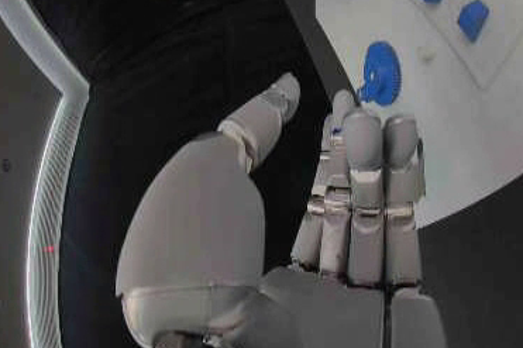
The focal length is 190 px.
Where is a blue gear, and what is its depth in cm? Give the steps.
Location: (384, 75)
Edges: (377, 104), (387, 43)
Size in pixels = sqrt((387 - 377)^2 + (104 - 43)^2) = 62 px
Physical size: about 6.0 cm
Depth = focal length * physical size / size in pixels = 190 * 6.0 / 62 = 18.4 cm
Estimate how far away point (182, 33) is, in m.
1.189
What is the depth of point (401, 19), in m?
0.143
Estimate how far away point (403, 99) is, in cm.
17.6
